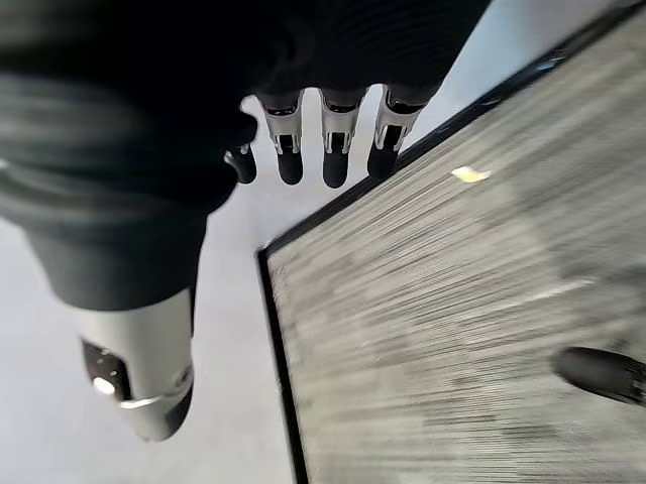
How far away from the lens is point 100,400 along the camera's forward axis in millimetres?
658

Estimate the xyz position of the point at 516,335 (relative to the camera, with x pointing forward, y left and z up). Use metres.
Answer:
(0.632, -0.416, -0.156)

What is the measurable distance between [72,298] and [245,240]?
2.956ft

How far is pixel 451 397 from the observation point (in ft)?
2.32

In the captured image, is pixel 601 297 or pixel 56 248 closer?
pixel 56 248

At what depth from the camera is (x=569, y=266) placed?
579mm

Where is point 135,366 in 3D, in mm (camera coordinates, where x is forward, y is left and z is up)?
(74, 39, -25)

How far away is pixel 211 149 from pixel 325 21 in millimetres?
36

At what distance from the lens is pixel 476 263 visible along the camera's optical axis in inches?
26.92

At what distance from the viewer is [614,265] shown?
539 millimetres

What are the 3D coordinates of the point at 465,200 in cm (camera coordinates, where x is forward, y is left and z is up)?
(70.1, -35.0, 12.5)

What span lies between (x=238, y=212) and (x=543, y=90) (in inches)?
27.24

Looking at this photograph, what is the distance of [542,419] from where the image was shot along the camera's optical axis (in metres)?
0.60

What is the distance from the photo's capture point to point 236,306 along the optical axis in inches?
37.17

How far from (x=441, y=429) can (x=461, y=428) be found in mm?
44

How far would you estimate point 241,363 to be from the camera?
89.0 centimetres

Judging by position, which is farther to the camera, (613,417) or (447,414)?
(447,414)

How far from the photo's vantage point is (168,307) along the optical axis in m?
0.07

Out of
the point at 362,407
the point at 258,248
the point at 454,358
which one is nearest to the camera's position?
the point at 454,358

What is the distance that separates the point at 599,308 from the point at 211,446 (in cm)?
85.2

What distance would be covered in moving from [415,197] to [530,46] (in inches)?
13.31

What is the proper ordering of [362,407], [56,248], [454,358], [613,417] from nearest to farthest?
[56,248] < [613,417] < [454,358] < [362,407]

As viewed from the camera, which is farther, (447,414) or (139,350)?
(447,414)
